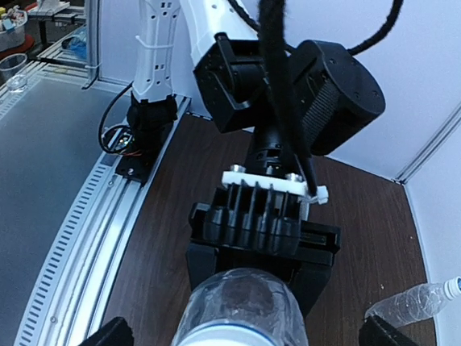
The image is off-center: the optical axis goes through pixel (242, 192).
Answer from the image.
In cm, what are the coordinates of the bottle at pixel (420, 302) in a camera-aligned frame (x right, y down, z forward) whose origin is the gripper's fingertip point? Answer: (28.2, 12.2, 25.6)
